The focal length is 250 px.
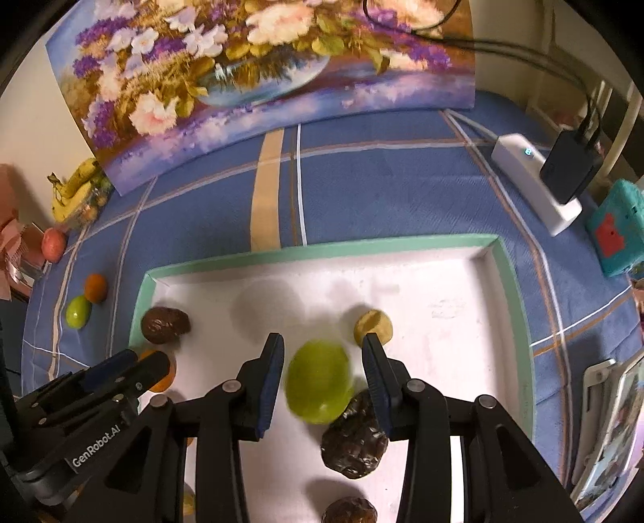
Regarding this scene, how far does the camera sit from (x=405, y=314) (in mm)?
161

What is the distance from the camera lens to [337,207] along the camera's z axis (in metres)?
0.200

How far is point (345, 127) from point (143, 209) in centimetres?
29.4

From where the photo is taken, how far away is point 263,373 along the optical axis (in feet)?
0.269

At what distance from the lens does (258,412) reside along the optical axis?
0.218 ft

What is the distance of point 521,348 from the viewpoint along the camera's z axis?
0.114 metres

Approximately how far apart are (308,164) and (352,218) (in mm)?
85

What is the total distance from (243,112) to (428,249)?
0.894 feet

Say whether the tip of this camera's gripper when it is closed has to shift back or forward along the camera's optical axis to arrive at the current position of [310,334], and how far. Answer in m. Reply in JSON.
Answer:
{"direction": "forward", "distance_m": 0.038}

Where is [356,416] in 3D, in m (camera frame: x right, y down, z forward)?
(0.019, 0.076, 0.117)

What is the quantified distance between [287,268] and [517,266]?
18.5cm

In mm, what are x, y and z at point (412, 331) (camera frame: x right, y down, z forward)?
(61, 37, 155)

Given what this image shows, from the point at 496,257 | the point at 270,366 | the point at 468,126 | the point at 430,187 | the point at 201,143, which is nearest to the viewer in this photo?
the point at 270,366

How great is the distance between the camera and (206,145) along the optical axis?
11.12 inches

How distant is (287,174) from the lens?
229mm

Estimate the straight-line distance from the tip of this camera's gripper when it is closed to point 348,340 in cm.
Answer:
3.7

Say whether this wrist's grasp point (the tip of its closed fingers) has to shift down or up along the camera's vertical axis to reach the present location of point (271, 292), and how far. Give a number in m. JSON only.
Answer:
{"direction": "up", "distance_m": 0.024}

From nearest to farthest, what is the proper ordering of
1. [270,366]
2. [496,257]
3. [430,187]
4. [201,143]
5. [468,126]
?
[270,366] → [496,257] → [430,187] → [468,126] → [201,143]

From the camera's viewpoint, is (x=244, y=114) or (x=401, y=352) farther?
(x=244, y=114)

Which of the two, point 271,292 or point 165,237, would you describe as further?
point 165,237

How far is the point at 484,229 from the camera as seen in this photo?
172 mm

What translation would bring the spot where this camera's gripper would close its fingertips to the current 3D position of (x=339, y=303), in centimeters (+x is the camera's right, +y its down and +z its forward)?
(1.2, -1.8, 4.3)

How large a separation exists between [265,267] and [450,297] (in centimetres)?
13.7

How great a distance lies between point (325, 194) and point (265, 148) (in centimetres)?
12.2

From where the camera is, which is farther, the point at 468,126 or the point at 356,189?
the point at 468,126

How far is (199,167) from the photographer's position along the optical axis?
0.280m

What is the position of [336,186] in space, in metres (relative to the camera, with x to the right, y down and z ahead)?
(0.014, -0.081, 0.211)
